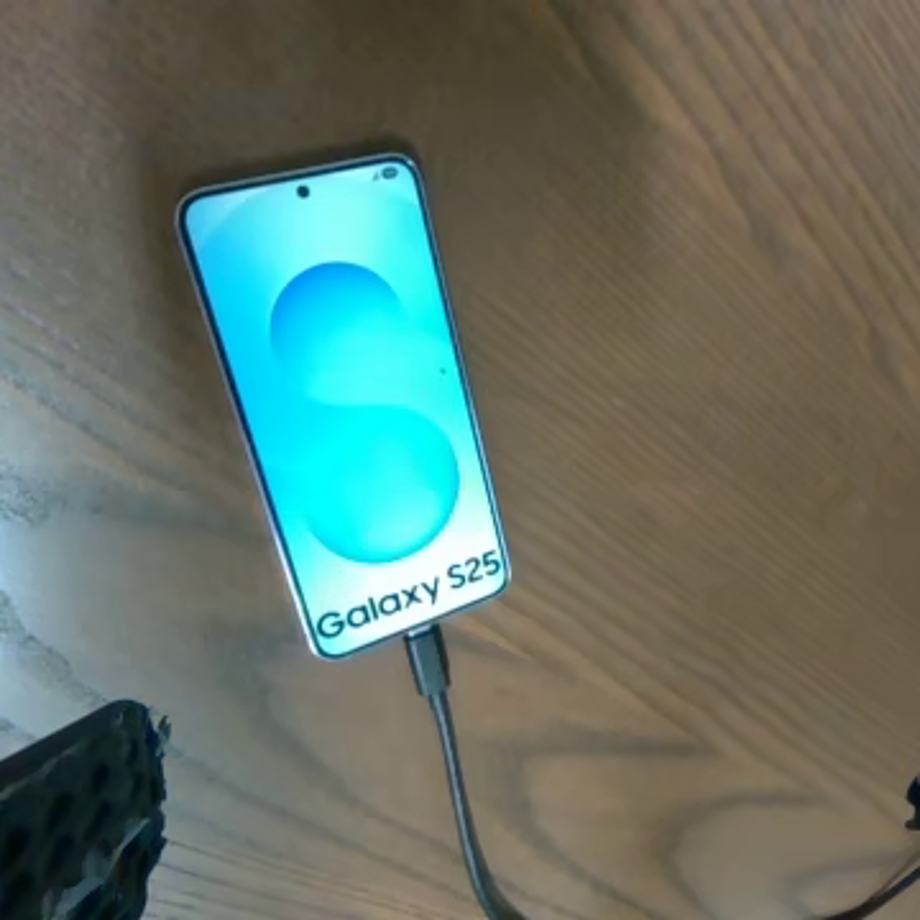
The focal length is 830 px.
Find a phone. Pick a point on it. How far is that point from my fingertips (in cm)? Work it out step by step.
Where the fingertips would meet: pixel (530, 755), depth ≈ 9.5 cm
Phone: pixel (307, 241), depth ≈ 23.5 cm
Ahead = object depth - fingertip depth = 23.5 - 9.5 = 14.0 cm
Right of the fingertips ≈ -6.4 cm
Down from the fingertips ≈ -9.6 cm
Straight-line distance = √(ahead² + right² + down²) = √(14.0² + (-6.4)² + (-9.6)²) = 18.1 cm
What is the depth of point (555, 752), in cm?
32.3
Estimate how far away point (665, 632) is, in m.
0.337
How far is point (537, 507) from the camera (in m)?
0.297
